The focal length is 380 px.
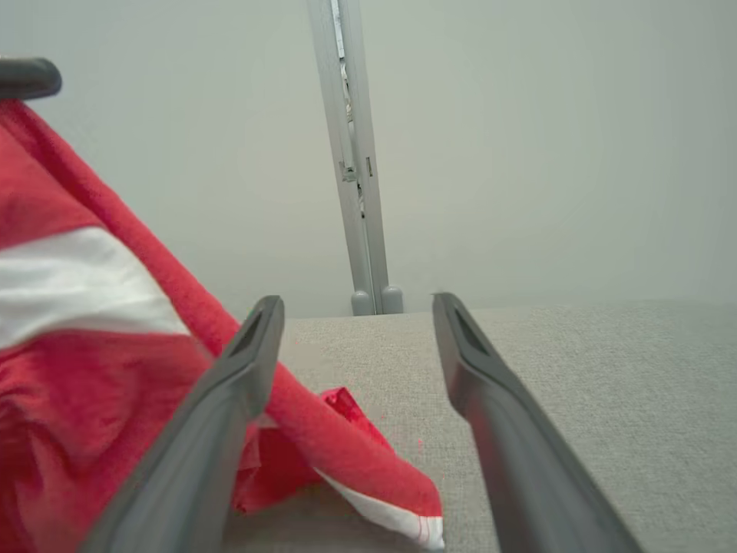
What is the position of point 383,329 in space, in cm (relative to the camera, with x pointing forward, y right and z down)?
(39.4, 1.5, 5.5)

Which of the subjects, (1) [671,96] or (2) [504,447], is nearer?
(2) [504,447]

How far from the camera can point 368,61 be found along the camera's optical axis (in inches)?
20.98

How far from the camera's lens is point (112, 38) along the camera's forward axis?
1.737 ft

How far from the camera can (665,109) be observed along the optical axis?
53.8 centimetres

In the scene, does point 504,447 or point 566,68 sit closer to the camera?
point 504,447

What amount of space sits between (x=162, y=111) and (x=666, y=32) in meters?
0.72

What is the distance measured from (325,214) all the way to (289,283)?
143 mm

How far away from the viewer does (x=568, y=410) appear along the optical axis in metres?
0.28

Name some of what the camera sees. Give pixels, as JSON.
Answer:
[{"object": "hanging garment", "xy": [6, 308]}]

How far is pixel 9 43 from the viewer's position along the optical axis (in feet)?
1.75

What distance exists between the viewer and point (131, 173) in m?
0.61

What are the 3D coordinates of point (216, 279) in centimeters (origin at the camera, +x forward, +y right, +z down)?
(68.0, -27.9, 0.6)

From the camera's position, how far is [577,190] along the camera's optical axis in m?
0.59

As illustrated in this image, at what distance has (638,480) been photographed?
22.6cm

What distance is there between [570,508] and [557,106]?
1.992ft

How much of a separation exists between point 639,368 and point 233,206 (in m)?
0.57
